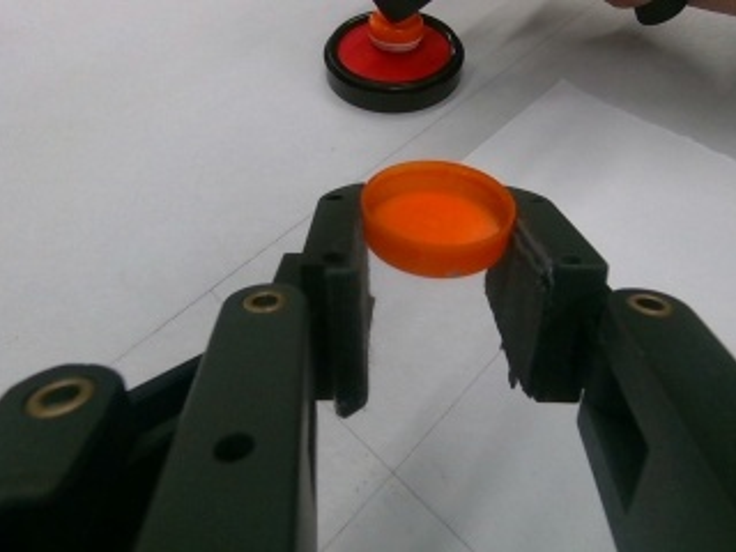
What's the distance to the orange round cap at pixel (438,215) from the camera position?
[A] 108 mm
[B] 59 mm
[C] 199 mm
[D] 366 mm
A
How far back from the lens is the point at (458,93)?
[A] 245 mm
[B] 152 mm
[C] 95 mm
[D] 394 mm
A
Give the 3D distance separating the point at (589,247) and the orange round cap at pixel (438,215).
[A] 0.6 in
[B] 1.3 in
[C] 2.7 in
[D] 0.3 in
B
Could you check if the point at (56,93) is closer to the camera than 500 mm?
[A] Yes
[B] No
A
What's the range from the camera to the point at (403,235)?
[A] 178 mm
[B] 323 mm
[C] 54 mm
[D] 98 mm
D
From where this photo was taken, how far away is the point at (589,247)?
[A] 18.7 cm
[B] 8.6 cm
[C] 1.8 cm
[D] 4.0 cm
B
